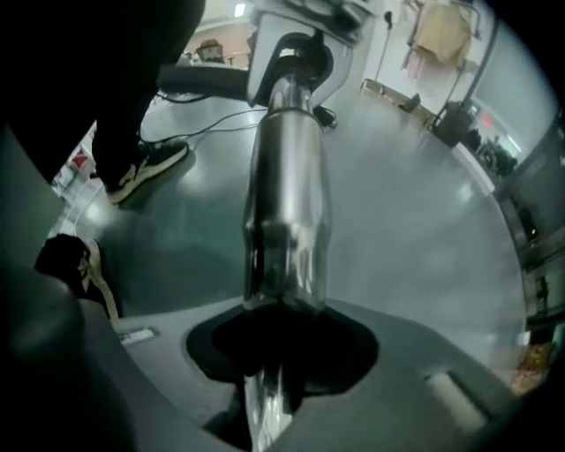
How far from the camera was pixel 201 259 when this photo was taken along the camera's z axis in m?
0.200

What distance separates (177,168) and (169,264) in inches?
10.90

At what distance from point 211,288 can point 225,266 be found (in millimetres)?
42

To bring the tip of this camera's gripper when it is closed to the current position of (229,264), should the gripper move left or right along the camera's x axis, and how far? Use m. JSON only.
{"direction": "left", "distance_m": 0.078}

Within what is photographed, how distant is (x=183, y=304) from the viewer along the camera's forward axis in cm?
16.7

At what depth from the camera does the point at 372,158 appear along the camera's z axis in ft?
1.049

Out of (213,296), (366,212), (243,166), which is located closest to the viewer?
(213,296)

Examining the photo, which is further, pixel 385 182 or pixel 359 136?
pixel 359 136

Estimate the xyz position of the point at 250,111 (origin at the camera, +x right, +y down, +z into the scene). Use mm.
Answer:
(-137, -486, 445)

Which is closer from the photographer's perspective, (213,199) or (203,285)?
(203,285)

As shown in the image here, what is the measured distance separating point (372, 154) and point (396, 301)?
15.56 inches

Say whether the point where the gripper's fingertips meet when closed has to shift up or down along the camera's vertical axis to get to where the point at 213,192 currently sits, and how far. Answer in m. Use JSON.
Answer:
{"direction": "up", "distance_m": 0.126}

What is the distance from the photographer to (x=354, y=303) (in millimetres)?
172

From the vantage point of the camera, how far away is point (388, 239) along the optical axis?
215mm

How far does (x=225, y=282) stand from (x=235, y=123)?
0.516 m

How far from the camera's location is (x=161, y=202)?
0.827 ft

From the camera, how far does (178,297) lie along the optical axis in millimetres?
170

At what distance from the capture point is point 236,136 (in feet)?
1.161

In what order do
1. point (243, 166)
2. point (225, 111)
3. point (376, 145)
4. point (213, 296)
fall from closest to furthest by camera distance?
point (213, 296) → point (243, 166) → point (376, 145) → point (225, 111)

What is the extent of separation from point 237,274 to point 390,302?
258 mm

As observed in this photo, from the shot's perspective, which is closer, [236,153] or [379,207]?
[379,207]

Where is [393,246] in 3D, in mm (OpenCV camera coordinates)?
(211, 37, 209)

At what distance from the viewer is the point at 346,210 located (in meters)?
0.240

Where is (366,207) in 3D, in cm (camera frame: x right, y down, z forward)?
(17.2, -4.2, 24.5)

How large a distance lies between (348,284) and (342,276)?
1.5 centimetres

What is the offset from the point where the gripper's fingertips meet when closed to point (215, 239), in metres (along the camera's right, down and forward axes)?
(-0.109, -0.031, 0.109)

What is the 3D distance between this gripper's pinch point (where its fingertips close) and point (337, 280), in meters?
0.125
